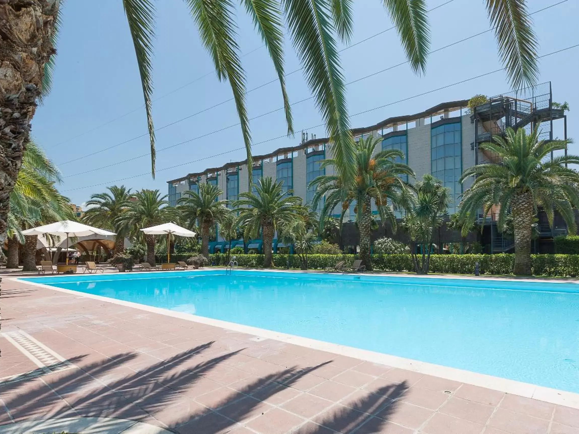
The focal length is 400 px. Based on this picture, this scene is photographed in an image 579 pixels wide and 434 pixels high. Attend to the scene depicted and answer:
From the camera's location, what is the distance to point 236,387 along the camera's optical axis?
382 cm

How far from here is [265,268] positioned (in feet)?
91.3

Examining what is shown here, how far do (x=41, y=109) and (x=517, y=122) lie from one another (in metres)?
33.8

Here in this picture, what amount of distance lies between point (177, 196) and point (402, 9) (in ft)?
228

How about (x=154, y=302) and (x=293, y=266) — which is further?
(x=293, y=266)

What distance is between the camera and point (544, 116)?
98.9 feet

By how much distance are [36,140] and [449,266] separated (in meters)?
18.6

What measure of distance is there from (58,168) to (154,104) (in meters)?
11.4

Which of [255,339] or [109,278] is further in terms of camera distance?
[109,278]

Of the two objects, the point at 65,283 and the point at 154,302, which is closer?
the point at 154,302

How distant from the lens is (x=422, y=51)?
4797mm

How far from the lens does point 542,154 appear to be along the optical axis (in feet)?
56.6

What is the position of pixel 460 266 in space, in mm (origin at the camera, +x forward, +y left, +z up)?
(20147, -8854, -2589)

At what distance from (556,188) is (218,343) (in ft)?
56.6

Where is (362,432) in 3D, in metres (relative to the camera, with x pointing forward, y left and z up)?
(2.85, -0.53, -1.55)

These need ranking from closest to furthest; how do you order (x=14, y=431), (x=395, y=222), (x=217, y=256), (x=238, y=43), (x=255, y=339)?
(x=14, y=431)
(x=238, y=43)
(x=255, y=339)
(x=395, y=222)
(x=217, y=256)

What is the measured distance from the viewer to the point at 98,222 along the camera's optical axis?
33.6 metres

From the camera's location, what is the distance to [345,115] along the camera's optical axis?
4377mm

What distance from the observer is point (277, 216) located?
27.5m

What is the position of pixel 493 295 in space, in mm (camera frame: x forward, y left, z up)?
(13323, -7049, -2700)

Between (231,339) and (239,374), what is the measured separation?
155cm

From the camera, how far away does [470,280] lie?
16.3 meters

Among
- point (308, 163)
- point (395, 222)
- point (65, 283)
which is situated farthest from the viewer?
point (308, 163)
